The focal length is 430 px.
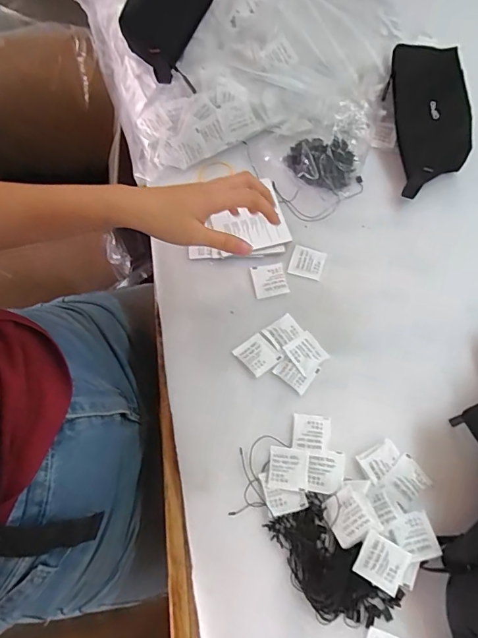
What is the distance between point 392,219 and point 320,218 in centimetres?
9.3

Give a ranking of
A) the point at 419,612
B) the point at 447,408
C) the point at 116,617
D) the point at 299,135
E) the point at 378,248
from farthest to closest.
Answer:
1. the point at 116,617
2. the point at 299,135
3. the point at 378,248
4. the point at 447,408
5. the point at 419,612

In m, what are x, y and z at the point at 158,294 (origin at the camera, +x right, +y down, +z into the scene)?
(-0.096, -0.029, 0.511)

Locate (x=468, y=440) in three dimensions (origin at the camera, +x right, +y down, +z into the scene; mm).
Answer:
(241, 128, 452)

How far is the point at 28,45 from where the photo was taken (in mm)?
934

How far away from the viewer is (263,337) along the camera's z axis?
0.492 metres

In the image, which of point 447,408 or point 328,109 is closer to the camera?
point 447,408

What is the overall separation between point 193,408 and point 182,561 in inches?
5.80

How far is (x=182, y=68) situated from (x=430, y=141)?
1.118 feet

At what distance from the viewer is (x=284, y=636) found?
1.293 ft

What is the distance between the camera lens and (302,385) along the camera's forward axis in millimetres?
471

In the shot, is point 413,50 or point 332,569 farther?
point 413,50

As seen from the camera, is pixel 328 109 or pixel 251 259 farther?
pixel 328 109

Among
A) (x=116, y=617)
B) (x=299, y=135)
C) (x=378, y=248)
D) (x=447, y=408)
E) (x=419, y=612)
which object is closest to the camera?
(x=419, y=612)

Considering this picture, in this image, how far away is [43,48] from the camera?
3.084 ft

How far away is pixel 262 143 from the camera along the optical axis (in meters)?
0.591

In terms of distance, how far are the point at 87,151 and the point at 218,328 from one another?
0.764m

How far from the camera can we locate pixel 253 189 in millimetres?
444

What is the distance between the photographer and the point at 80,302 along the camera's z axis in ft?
1.864

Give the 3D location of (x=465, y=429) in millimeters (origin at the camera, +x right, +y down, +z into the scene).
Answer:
(240, 117, 456)

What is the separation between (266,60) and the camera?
0.565 m

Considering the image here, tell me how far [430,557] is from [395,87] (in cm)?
57.9

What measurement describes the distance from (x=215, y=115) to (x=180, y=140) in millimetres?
56
